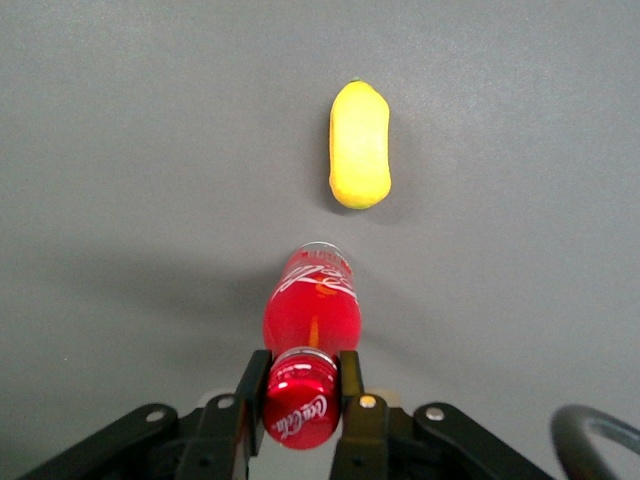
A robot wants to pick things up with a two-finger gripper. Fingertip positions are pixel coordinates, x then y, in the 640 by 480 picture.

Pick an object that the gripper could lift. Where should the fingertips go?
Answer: [[315, 148], [396, 144]]

